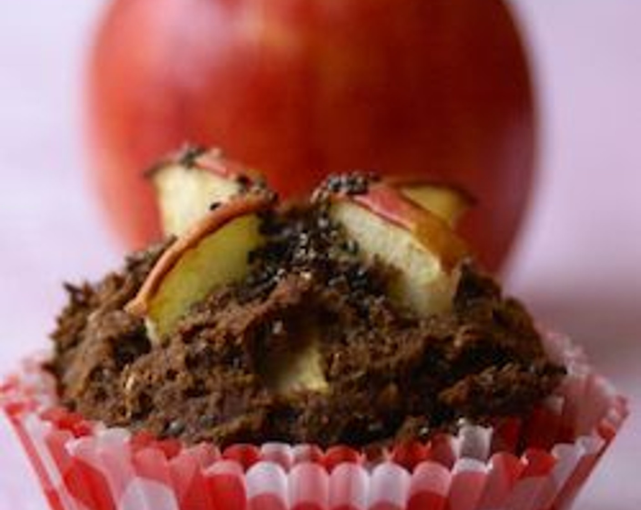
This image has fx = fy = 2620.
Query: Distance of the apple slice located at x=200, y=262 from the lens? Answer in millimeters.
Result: 313 millimeters
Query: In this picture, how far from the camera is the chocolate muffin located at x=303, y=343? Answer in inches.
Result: 12.1 inches
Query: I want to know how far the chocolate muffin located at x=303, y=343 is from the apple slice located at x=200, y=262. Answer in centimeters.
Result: 1.6 centimeters
